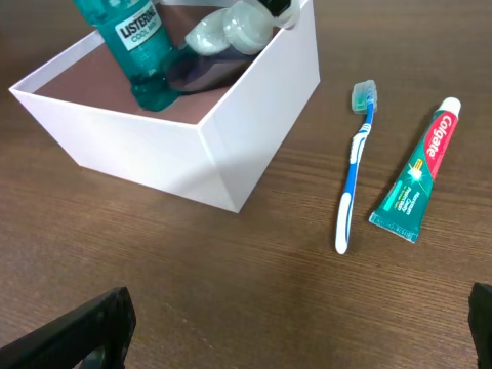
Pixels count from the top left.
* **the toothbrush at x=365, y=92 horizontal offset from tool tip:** Right by 69 millimeters
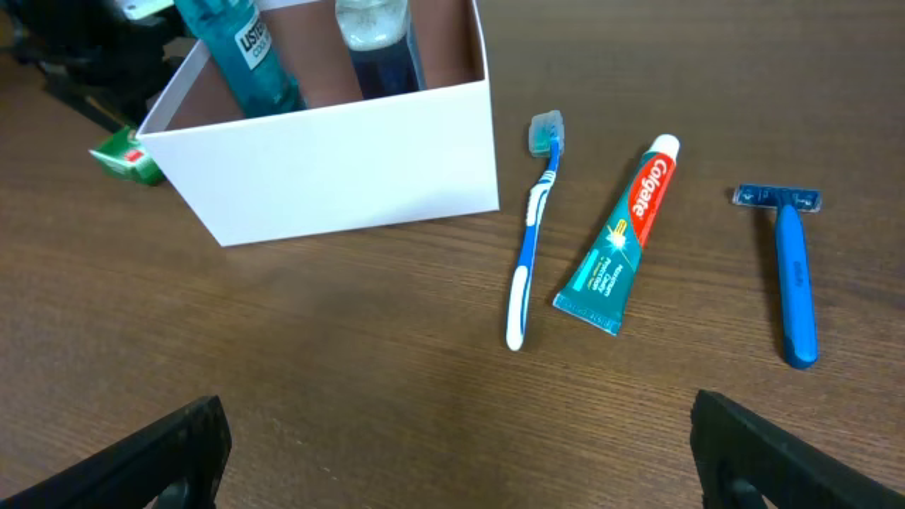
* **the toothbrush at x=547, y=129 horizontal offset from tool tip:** Right by 69 millimeters
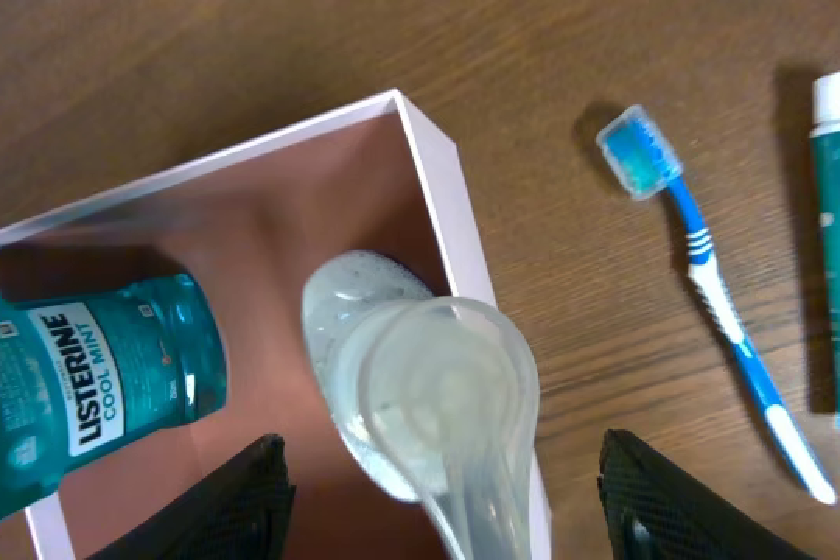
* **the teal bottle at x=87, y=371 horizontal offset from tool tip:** Left by 141 millimeters
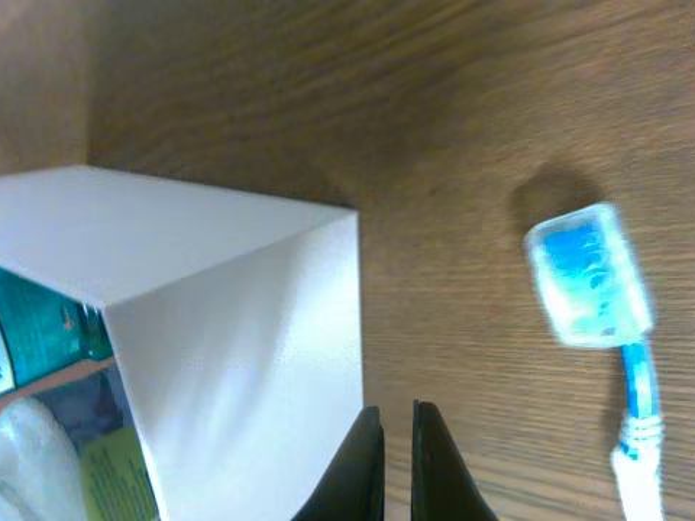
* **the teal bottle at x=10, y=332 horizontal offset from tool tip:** Left by 167 millimeters
